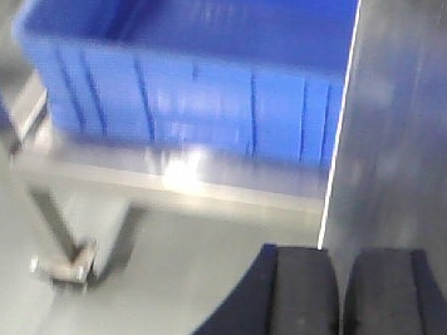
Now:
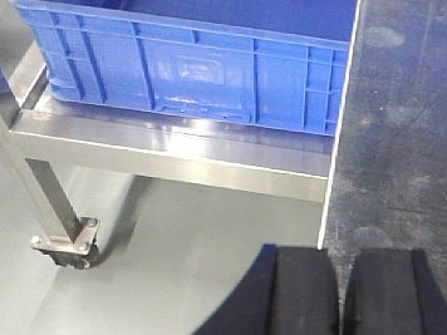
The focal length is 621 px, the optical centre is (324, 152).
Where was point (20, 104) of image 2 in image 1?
[21, 133]
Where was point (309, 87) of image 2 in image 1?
[305, 115]
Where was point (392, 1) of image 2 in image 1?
[383, 54]
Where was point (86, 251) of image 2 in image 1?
[84, 273]
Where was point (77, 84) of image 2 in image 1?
[77, 114]
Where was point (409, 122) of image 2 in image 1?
[401, 169]
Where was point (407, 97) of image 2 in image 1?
[399, 144]
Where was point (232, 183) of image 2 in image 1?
[230, 211]
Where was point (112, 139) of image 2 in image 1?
[111, 168]
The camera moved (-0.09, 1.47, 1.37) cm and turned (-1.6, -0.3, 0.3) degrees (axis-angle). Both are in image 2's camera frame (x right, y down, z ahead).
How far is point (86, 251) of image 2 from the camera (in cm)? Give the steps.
Match in image 1: (84, 273)
Lens distortion: small
With the camera's turn undone = (84, 273) rotated by (1.6, 0.3, -0.3) degrees = (90, 256)
Disparity in y = 256 − 251 = 5 px, too small to triangulate
Estimated depth ≈ 102.4 cm
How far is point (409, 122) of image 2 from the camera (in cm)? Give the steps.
Match in image 1: (401, 169)
Lens distortion: small
With the camera's turn undone = (401, 169) rotated by (1.6, 0.3, -0.3) degrees = (404, 151)
Disparity in y = 151 − 122 = 29 px
Pixels from centre = 151 − 152 = -1 px
Depth = (focal length × move down − pixels from centre × move ahead) ÷ disparity = (621 × 1.47 − (-1) × 1.37) ÷ 29 = (912.87 − (-1.37)) ÷ 29 = 914.24 ÷ 29 = 31.5 cm
